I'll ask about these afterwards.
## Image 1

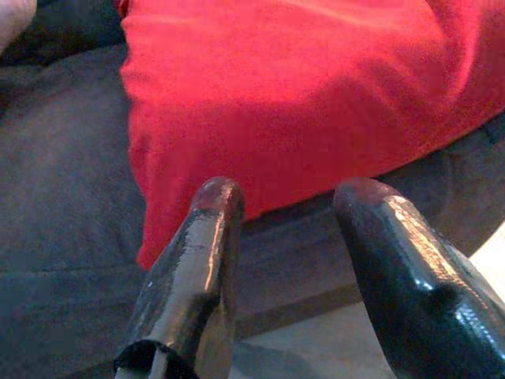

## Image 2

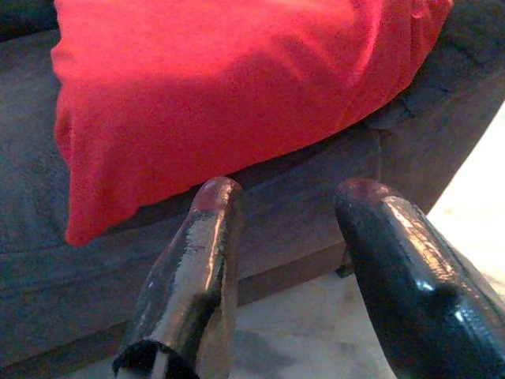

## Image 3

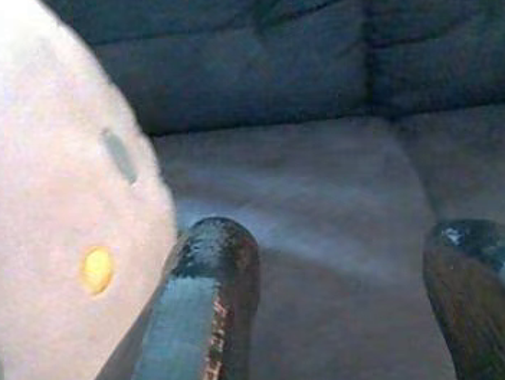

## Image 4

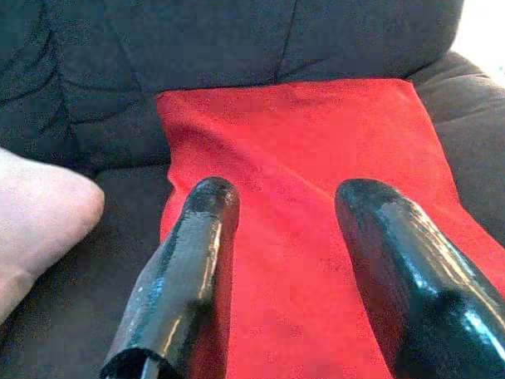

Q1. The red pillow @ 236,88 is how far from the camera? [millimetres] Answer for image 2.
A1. 225

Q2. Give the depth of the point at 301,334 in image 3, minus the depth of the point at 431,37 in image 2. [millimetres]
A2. 192

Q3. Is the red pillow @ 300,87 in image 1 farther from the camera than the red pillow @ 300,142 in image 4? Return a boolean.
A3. False

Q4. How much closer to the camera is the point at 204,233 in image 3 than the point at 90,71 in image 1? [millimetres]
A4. 347

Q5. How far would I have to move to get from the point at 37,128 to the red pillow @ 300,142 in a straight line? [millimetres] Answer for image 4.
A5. 454

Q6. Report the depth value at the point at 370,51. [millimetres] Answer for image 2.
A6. 233

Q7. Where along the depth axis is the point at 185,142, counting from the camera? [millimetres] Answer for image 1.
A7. 214

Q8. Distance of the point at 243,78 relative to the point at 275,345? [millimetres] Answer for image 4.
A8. 397

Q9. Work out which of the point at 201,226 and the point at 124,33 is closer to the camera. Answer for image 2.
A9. point at 201,226

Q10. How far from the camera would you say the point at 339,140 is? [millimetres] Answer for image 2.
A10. 335

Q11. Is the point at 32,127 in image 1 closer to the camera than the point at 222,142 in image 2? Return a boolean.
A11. False

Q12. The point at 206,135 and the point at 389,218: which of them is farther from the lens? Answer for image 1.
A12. point at 206,135

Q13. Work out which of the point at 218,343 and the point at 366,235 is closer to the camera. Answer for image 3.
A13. point at 218,343

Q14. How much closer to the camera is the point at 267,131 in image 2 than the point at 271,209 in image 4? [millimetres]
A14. 79

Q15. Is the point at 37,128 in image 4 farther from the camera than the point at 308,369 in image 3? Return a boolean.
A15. True

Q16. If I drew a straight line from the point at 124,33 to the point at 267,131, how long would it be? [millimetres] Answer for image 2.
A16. 136

